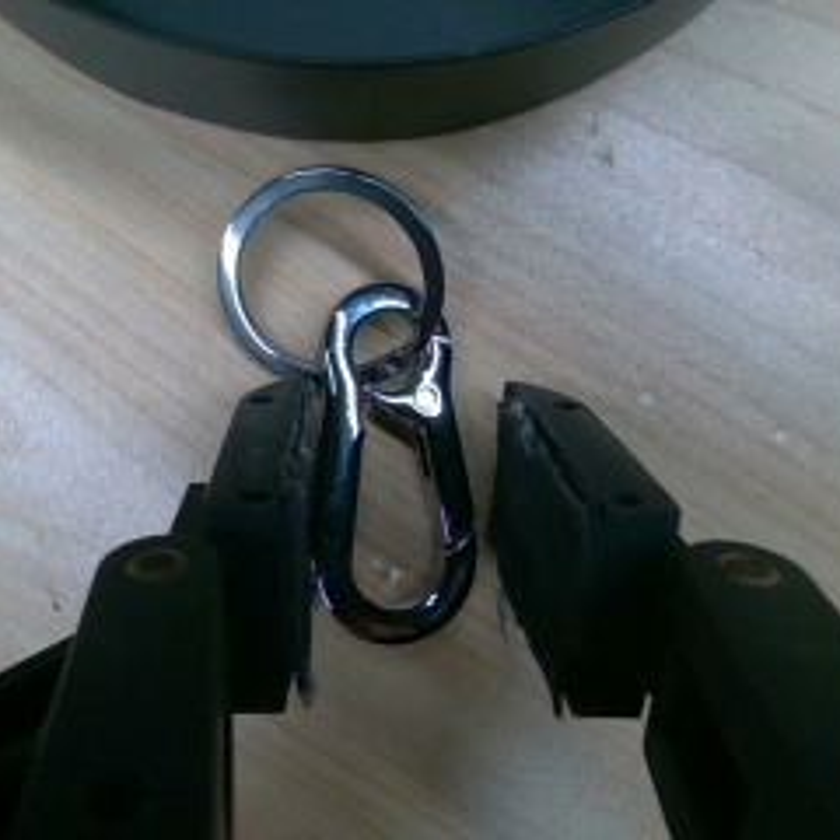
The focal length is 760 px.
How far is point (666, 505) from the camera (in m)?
0.070
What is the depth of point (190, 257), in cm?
10.7
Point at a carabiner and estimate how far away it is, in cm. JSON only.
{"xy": [418, 407], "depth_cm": 9.1}
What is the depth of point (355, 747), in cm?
11.3
